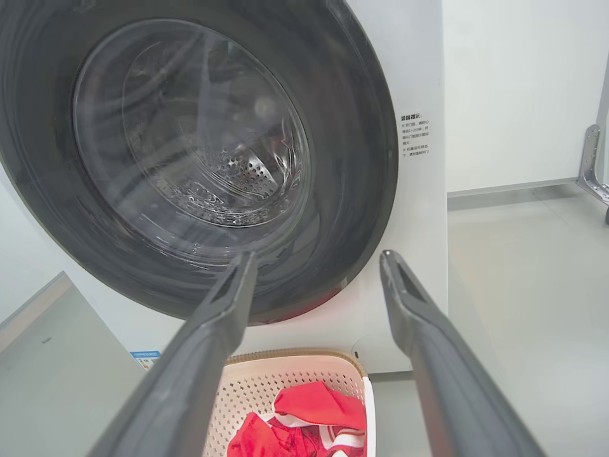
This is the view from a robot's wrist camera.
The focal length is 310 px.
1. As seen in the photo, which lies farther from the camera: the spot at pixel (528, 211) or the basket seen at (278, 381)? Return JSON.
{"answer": "spot at pixel (528, 211)"}
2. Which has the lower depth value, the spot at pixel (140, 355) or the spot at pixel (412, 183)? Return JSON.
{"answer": "spot at pixel (412, 183)"}
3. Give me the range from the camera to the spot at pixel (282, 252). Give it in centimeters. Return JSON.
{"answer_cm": 43.0}
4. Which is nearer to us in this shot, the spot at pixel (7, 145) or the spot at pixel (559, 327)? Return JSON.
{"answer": "spot at pixel (7, 145)"}
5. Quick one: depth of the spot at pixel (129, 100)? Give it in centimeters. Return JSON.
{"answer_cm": 40.3}
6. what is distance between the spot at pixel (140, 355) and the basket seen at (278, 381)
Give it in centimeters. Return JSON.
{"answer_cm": 29.1}
